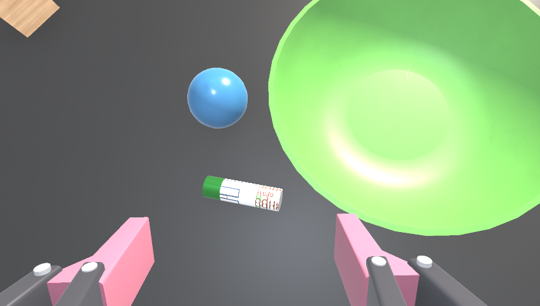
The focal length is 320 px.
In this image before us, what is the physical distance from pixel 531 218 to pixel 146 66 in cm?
28.1

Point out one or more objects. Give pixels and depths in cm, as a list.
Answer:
- ball (217,97): 19.2 cm
- battery (242,193): 19.6 cm
- bowl (414,109): 20.8 cm

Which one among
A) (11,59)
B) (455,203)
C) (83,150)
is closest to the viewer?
(455,203)

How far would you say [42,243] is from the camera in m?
0.218

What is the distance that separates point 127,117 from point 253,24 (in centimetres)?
12.1

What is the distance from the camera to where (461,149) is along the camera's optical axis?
196mm

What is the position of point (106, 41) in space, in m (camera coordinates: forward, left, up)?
(0.264, 0.137, 0.093)

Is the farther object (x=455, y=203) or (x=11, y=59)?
(x=11, y=59)

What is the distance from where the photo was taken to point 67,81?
0.841ft

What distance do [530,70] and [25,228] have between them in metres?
0.341

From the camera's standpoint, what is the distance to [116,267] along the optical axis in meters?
0.108

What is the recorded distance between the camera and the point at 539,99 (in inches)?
6.94

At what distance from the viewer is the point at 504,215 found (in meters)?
0.146

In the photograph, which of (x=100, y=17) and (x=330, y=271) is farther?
(x=100, y=17)

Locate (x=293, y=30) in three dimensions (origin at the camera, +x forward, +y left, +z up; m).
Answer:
(0.192, -0.015, 0.075)

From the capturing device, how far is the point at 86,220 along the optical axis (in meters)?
0.219

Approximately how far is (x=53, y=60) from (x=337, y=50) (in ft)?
0.765

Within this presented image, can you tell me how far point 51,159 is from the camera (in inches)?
9.33
